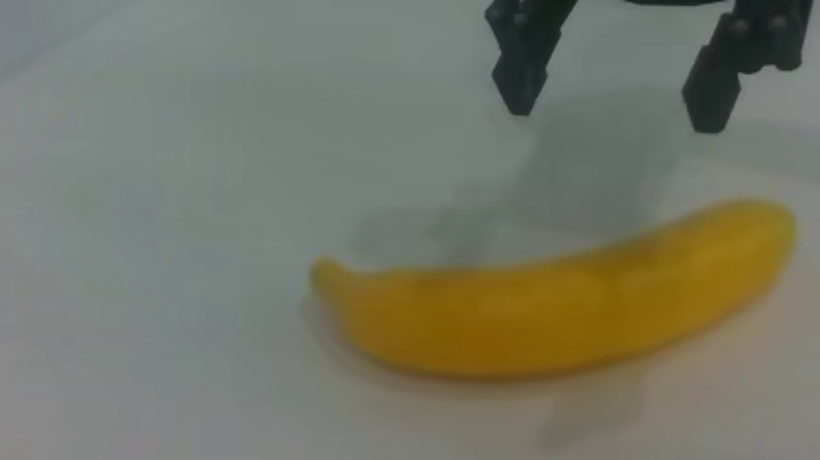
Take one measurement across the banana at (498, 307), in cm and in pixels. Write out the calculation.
Physical span ≈ 15.9 cm
Edge pixels: (341, 330), (783, 268)
Apparent span = √((783 - 341)² + (330 - 268)²) = 446 px
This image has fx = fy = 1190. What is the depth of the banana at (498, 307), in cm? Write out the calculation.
Depth = focal length × physical span / apparent span = 1190 × 15.9 / 446 = 42.4 cm
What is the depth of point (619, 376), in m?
0.397
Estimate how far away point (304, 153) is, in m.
0.567
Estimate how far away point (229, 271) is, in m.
0.475
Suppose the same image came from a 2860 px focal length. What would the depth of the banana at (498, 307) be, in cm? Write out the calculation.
Depth = focal length × physical span / apparent span = 2860 × 15.9 / 446 = 102.0 cm
